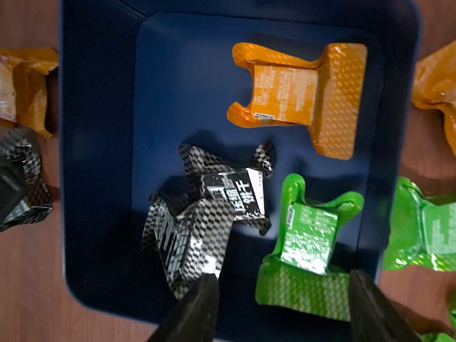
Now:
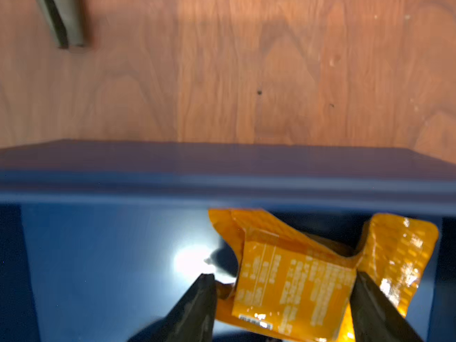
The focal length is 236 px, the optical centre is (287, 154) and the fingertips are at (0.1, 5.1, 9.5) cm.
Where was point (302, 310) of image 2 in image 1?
[290, 102]
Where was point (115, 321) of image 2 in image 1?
[176, 128]
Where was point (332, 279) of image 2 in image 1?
[305, 79]
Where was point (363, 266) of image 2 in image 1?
[322, 71]
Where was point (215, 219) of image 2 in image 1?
[236, 53]
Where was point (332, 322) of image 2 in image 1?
[307, 107]
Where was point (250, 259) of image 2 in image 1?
[258, 75]
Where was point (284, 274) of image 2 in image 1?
[278, 81]
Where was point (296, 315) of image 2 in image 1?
[287, 106]
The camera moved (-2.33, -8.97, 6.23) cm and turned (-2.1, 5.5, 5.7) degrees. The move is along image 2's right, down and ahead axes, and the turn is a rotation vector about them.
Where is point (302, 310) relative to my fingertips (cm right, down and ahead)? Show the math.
In image 1: (290, 102)
Lens distortion: small, but non-square pixels can throw off triangulation
Estimated depth: about 7.9 cm
Right of the camera: about 0.5 cm
Down from the camera: about 4.9 cm
Offset = (right, down, depth) - fingertips = (0.5, 4.9, 7.9) - (0.1, 5.1, 9.5) = (0.4, -0.2, -1.6) cm
Between the fingers? yes
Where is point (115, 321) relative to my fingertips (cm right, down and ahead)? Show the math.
In image 1: (176, 128)
Lens distortion: small
Without the rotation = (176, 128) rotated by (2.1, -5.5, -5.7) degrees = (144, 131)
Parallax in y = 131 - 321 = -190 px
Pixels from centre = 131 - 154 = -23 px
Depth = (focal length * move down - pixels from centre * move ahead) / parallax = (236 * (-8.97) - (-23) * 6.23) / (-190) = (-2116.92 - (-143.29)) / (-190) = -1973.63 / (-190) = 10.4 cm
Right of the camera: about -7.6 cm
Down from the camera: about 6.9 cm
Offset = (right, down, depth) - fingertips = (-7.6, 6.9, 10.4) - (0.1, 5.1, 9.5) = (-7.7, 1.8, 0.9) cm
Between the fingers? no
